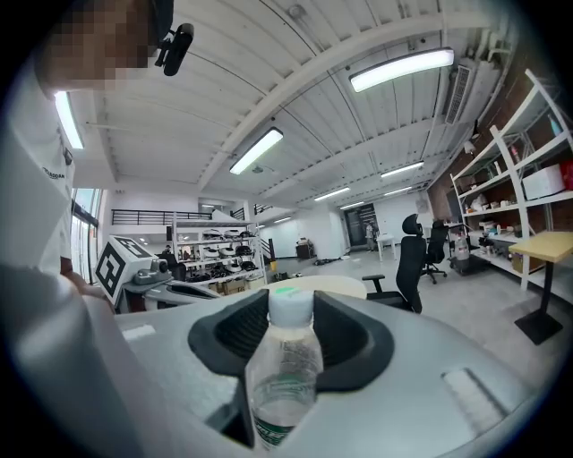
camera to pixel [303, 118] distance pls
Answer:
~5.2 ft
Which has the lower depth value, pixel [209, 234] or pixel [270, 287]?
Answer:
pixel [270, 287]
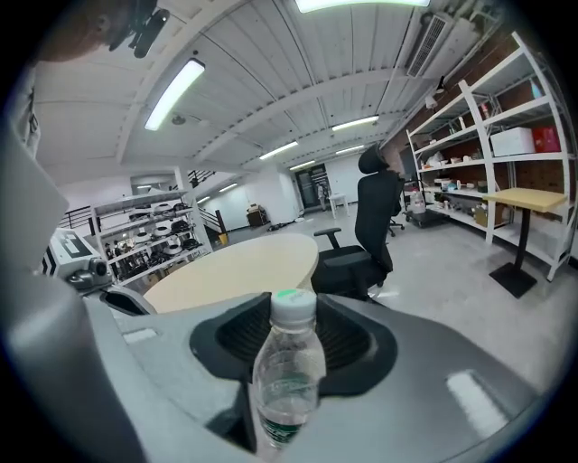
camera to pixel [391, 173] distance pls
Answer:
~1.8 ft
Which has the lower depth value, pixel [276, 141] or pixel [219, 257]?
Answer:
pixel [219, 257]
